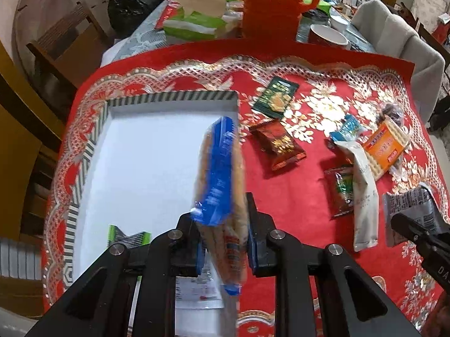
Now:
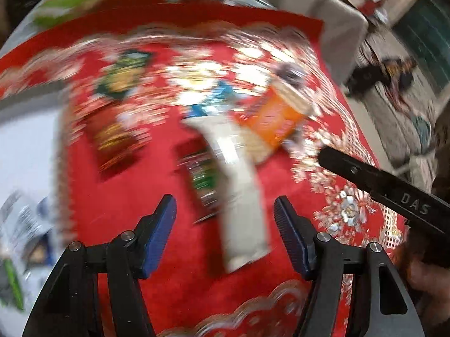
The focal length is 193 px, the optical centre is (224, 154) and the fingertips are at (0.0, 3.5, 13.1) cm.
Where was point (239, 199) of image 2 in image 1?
[369, 201]
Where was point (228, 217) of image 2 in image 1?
[361, 212]
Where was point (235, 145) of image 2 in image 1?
[366, 164]
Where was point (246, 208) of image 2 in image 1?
[371, 210]
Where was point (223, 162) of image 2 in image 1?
[360, 175]
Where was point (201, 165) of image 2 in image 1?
[342, 176]
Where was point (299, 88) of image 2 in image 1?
[400, 126]
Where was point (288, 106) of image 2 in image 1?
[396, 140]
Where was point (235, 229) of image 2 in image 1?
[364, 223]
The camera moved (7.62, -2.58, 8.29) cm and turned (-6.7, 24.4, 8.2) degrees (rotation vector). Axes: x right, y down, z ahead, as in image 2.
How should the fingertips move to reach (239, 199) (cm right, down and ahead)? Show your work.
Match in image 1: (369, 201)
Lens distortion: too large to triangulate
Estimated depth ≈ 15.8 cm
Right of the camera = (x − centre x) × depth ÷ focal length = (239 − 224) × 15.8 ÷ 193 = 1.2 cm
Down from the camera = (y − centre y) × depth ÷ focal length = (199 − 154) × 15.8 ÷ 193 = 3.7 cm
Offset = (right, down, depth) − fingertips = (1.2, 3.7, 15.8) − (0.0, 3.5, 13.1) = (1.2, 0.2, 2.7) cm
Between the fingers? no
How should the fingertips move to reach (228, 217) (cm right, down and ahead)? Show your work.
Match in image 1: (361, 212)
Lens distortion: too large to triangulate
Estimated depth ≈ 15.6 cm
Right of the camera ≈ 0.4 cm
Down from the camera ≈ 5.3 cm
Offset = (right, down, depth) − fingertips = (0.4, 5.3, 15.6) − (0.0, 3.5, 13.1) = (0.4, 1.8, 2.5) cm
Between the fingers? no
